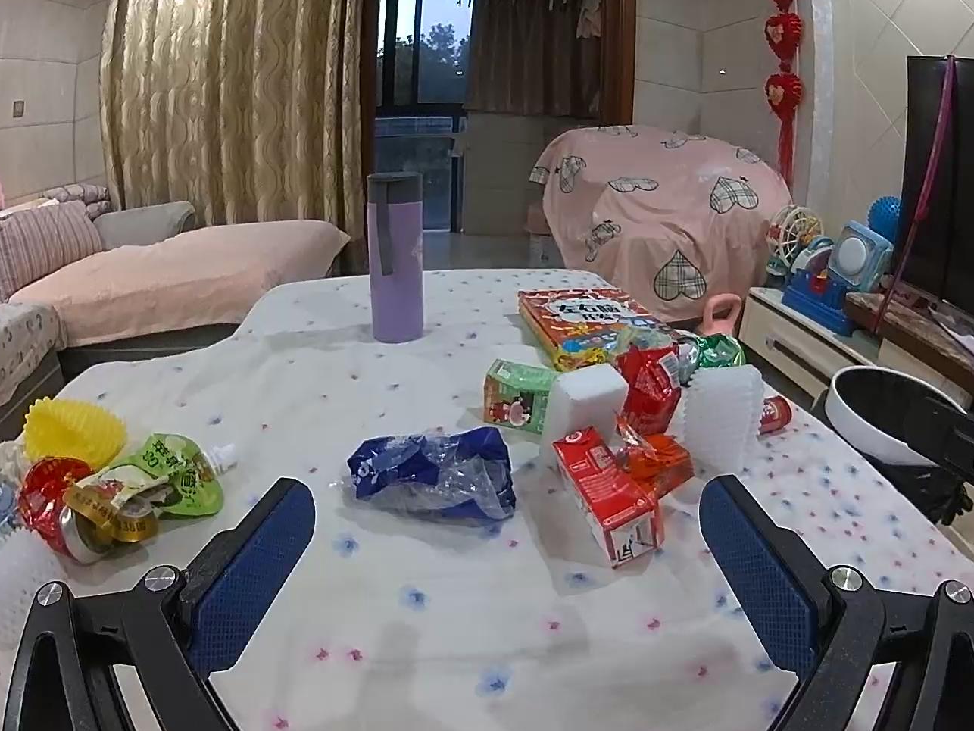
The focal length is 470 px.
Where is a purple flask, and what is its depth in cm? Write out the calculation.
Location: (396, 258)
Edge pixels: (368, 258), (422, 257)
Span in the image = √((422 − 368)² + (258 − 257)²) = 54 px
True span ≈ 6.3 cm
Distance = focal length × true span / span in the image = 470 × 6.3 / 54 = 54.8 cm
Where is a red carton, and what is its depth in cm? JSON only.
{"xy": [607, 504], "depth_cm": 25.8}
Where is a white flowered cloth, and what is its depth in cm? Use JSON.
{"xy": [451, 645], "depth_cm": 20.7}
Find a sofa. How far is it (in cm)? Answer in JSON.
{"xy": [148, 273], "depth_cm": 129.8}
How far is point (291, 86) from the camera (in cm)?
192.7
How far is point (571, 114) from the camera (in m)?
3.509
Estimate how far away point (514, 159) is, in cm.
364.4
